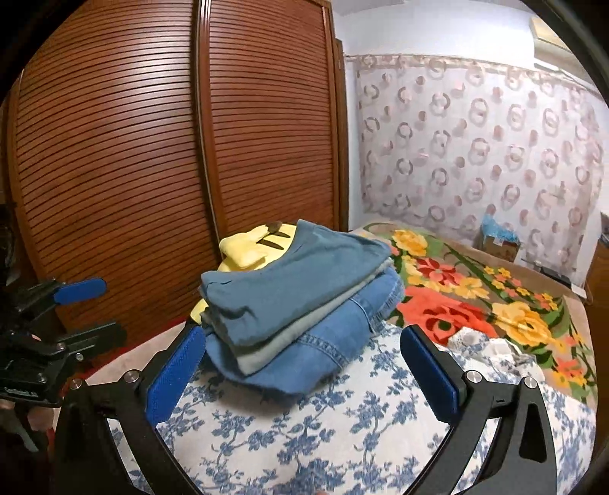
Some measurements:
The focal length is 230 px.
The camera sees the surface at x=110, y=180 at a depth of 51.3 cm.
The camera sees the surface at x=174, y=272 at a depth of 77.5 cm.
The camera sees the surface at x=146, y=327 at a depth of 74.1 cm.
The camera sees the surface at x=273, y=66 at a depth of 73.0 cm.
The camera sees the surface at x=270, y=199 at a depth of 97.9 cm.
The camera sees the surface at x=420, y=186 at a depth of 169.0 cm.
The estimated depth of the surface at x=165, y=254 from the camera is 73.1 cm.
